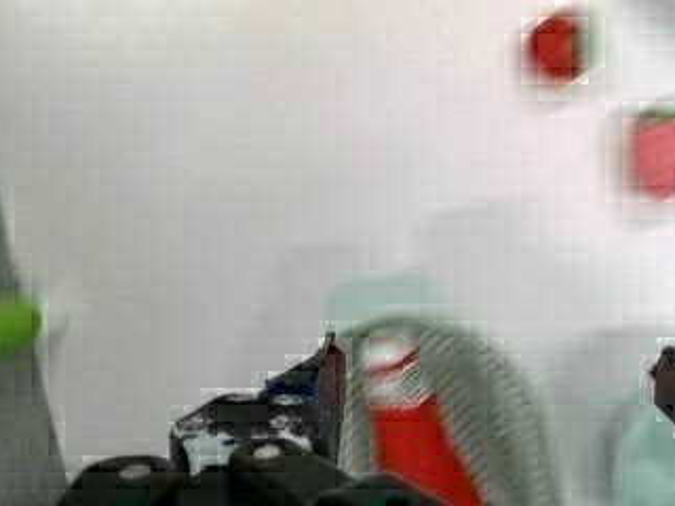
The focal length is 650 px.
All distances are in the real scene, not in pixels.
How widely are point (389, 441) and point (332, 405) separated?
31.1 cm

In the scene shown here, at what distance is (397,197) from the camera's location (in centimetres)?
43.2

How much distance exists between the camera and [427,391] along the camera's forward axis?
0.43 meters

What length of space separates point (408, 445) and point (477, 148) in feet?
0.67

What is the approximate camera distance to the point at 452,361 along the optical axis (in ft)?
1.42

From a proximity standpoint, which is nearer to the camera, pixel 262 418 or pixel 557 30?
pixel 262 418

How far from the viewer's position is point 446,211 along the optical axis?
435 mm

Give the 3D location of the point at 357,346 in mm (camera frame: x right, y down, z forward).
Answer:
(13, 62, 428)

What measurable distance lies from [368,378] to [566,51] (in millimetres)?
259

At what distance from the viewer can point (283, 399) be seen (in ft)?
0.41

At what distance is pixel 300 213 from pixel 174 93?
0.11 m

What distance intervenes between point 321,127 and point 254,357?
15.4cm

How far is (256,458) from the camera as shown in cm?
10.1

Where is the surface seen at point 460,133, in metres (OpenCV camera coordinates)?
(0.083, -0.080, 0.436)

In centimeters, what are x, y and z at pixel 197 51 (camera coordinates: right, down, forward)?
(-8.7, -12.5, 41.0)

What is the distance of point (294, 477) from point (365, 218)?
1.111 ft

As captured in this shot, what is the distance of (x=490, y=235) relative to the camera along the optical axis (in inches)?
17.19

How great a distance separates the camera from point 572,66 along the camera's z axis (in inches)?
17.28

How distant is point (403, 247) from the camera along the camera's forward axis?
433 mm
